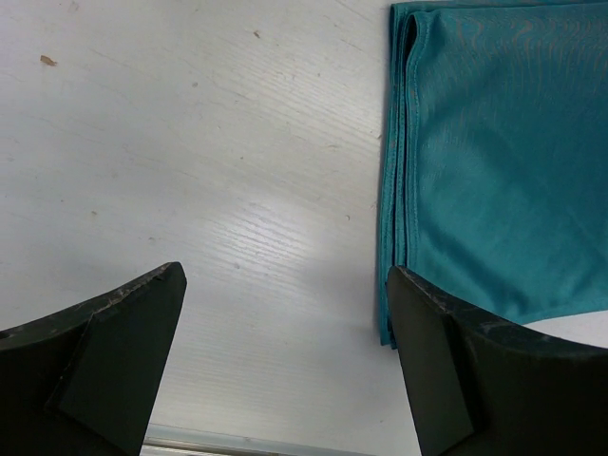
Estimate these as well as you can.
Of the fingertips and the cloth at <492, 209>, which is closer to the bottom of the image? the fingertips
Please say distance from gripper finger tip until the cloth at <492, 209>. 19.8 centimeters
